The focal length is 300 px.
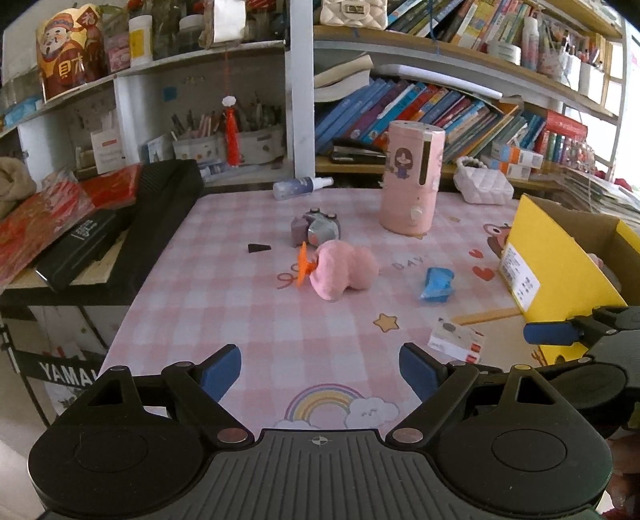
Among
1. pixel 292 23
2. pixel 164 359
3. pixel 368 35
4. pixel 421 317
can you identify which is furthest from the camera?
pixel 368 35

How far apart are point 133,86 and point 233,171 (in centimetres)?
36.0

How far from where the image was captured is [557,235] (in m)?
0.240

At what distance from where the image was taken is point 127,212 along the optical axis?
16.25 inches

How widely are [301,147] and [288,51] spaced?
0.195 metres

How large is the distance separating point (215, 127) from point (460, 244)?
2.052 ft

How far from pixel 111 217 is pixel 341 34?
19.95 inches

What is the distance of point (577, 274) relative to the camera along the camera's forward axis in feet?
0.686

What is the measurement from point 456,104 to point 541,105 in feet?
1.516

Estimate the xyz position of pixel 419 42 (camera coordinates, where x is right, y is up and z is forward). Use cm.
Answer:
(19.2, 45.7, 42.8)

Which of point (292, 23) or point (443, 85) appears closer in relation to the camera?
point (292, 23)

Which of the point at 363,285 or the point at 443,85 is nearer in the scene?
the point at 363,285

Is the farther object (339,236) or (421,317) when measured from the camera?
(339,236)

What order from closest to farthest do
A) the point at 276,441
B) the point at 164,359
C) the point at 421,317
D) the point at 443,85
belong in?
the point at 276,441, the point at 164,359, the point at 421,317, the point at 443,85

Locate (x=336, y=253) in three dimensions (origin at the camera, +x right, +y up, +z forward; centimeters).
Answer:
(1.6, 2.4, 31.1)

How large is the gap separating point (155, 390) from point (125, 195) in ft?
1.684

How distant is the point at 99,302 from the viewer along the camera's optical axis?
13.39 inches

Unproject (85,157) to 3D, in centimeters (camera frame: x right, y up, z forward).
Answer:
(-69.8, 34.9, 62.5)

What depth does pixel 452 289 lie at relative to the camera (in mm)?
311

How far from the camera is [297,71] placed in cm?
44.2

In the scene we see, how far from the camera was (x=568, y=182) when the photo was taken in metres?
0.561

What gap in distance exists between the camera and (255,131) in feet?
2.163

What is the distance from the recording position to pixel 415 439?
2.27 inches
